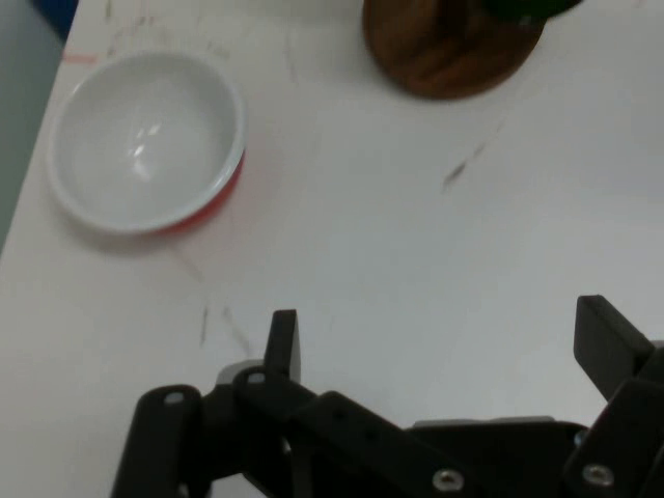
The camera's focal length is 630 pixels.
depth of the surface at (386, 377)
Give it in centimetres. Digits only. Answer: 42.8
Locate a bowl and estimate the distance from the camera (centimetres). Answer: (146, 139), 49.8 cm
